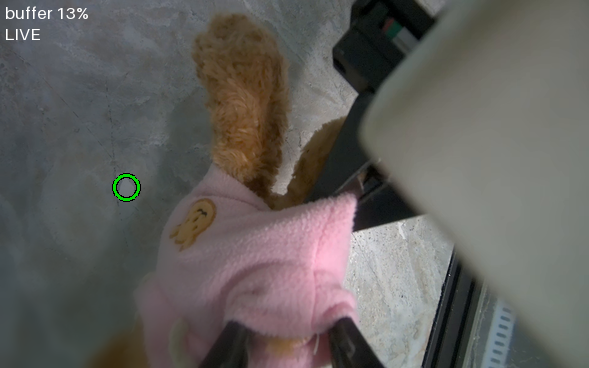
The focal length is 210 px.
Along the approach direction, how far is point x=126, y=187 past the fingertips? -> Approximately 0.126 metres.
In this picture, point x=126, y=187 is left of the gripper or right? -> Left.
